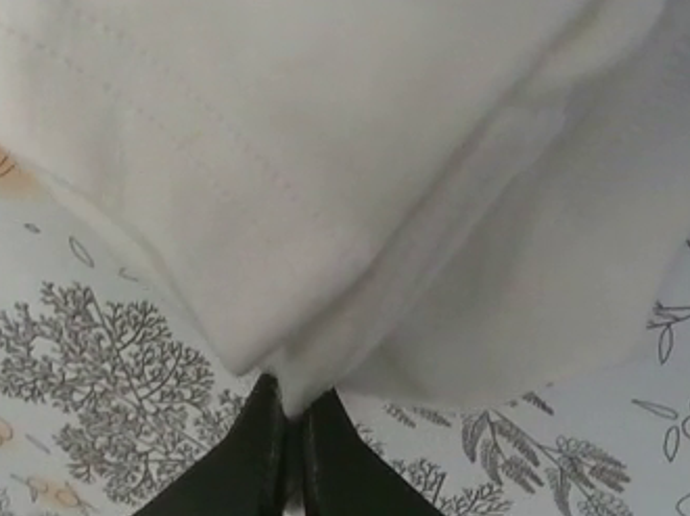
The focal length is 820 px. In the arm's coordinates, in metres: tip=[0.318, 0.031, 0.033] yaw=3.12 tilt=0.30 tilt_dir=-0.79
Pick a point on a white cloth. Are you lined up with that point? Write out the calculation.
White cloth: at (398, 59)
Spot straight below the gripper: (320, 316)
Offset right in the picture ≈ 0.012 m
Offset up in the picture ≈ 0.057 m
Picture right, in the arm's axes = (cos(yaw), sin(yaw)) = (cos(3.12), sin(3.12)) = (-1.000, 0.022)
Picture up, in the arm's axes = (-sin(yaw), cos(yaw)) = (-0.022, -1.000)
Move = offset right × picture right + offset up × picture up = 0.012 × (-1.000, 0.022) + 0.057 × (-0.022, -1.000) = (-0.013, -0.057) m
New position = tip + move = (0.318, 0.031) + (-0.013, -0.057) = (0.305, -0.026) m
Length of the move = √((-0.013)² + (-0.057)²) = 0.058 m
Lined up (within 0.02 m)? 0.058 ≥ 0.02, so no
